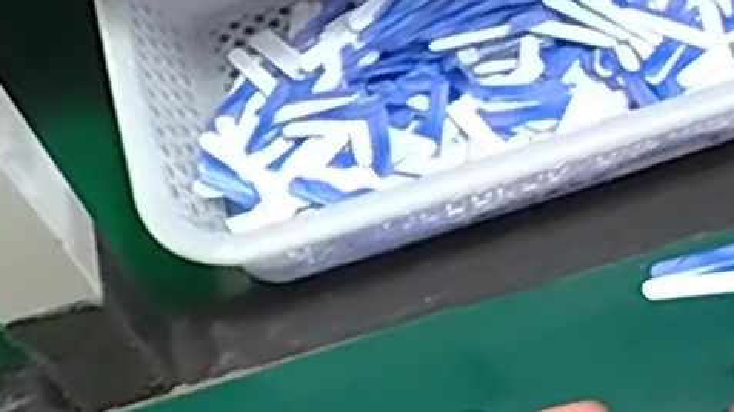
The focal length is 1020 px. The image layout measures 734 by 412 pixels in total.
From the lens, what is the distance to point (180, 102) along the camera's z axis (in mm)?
562

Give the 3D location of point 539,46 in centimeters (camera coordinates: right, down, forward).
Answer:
(9.1, -8.4, 53.4)

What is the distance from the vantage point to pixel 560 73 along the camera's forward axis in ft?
1.74

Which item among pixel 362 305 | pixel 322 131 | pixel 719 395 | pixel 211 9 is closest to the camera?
pixel 719 395

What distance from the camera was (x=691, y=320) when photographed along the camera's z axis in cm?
47.5

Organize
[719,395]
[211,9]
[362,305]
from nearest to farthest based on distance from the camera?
[719,395] < [362,305] < [211,9]

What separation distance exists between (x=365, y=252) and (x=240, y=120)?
0.12 metres

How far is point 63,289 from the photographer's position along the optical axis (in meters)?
0.41

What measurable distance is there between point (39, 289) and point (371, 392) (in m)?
0.16

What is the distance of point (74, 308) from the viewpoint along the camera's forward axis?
41.8cm

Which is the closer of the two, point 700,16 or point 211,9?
point 700,16

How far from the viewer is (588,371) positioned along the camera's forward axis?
18.35 inches

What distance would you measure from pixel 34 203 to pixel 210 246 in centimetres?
9.6

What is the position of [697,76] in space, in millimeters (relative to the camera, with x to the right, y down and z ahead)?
(172, -68, 519)

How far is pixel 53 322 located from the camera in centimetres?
42.5

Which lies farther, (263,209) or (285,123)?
(285,123)

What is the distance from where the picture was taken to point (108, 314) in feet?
1.42

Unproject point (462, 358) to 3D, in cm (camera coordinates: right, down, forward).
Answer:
(4.5, 7.2, 47.5)

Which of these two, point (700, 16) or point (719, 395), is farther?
point (700, 16)

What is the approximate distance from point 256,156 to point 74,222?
172 mm

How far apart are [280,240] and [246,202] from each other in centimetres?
6.7

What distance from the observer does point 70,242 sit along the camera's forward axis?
397mm

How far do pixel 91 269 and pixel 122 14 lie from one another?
0.582 feet
